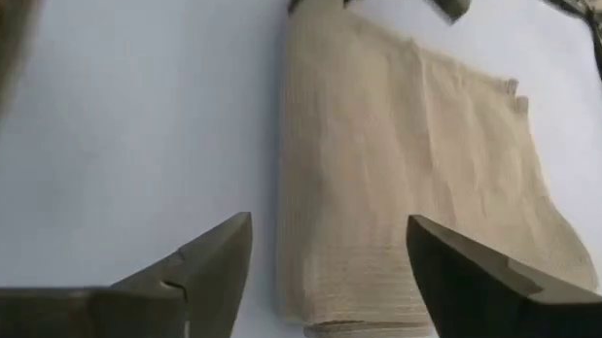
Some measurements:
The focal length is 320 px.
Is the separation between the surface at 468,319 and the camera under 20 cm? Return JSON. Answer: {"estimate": true}
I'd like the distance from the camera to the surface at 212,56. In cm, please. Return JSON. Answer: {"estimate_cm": 20.9}
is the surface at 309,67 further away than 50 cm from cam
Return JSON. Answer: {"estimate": false}
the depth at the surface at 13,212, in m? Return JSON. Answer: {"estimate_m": 0.139}
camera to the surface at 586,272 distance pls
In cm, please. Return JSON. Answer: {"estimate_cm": 31.2}
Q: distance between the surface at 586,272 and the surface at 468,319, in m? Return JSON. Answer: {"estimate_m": 0.350}
